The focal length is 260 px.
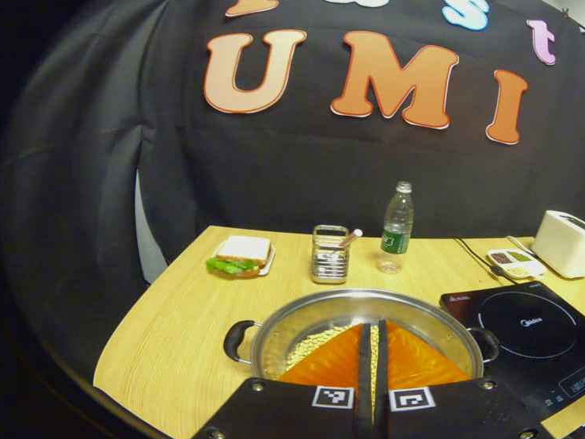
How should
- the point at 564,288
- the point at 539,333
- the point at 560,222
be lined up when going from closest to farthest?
the point at 539,333 → the point at 564,288 → the point at 560,222

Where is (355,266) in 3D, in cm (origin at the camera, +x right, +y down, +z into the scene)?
(14.4, 12.8, 57.4)

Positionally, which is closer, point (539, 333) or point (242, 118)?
point (539, 333)

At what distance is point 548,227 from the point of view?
445 mm

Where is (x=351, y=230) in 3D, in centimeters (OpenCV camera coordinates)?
(19.1, 4.1, 81.5)

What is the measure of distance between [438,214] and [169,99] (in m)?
1.020

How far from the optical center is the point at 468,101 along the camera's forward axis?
21.50 inches

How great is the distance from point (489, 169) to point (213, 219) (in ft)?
3.211

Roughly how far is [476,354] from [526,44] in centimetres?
108.2

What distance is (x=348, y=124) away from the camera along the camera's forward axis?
0.657 m

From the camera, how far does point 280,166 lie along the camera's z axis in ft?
2.466

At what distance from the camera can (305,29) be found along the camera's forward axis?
21.38 inches

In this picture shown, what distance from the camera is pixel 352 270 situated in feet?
1.829

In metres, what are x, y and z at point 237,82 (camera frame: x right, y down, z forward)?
(-0.199, -0.446, 0.650)

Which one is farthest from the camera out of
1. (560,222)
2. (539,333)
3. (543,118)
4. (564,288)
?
(543,118)

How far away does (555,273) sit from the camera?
393mm

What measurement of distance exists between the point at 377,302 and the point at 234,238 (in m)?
0.372

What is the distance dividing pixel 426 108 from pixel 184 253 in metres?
0.797

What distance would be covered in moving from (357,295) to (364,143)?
509 millimetres

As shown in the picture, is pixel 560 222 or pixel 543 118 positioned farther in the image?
pixel 543 118

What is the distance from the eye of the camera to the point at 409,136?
25.11 inches

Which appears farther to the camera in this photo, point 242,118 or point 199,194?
point 199,194

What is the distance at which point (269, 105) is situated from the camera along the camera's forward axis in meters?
0.669
